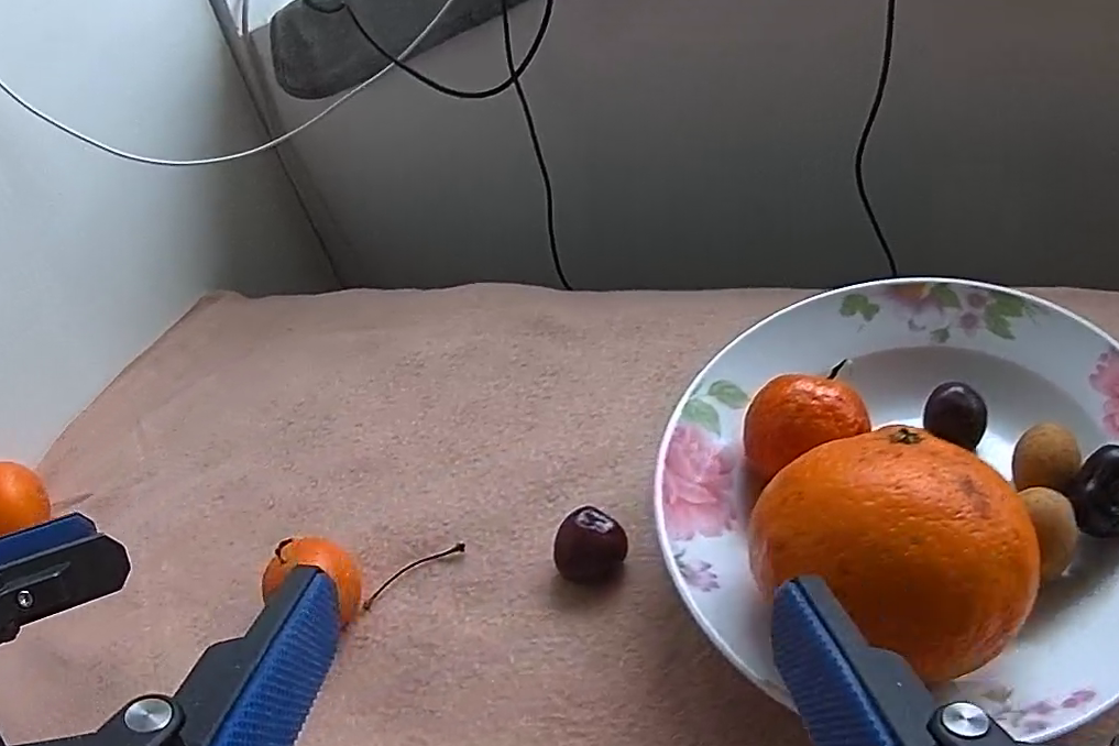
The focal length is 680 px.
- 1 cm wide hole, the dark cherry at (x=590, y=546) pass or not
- No
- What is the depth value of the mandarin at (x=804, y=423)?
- 18.5 cm
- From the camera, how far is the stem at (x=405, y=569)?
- 24.4 cm
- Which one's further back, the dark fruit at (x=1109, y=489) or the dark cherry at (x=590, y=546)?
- The dark cherry
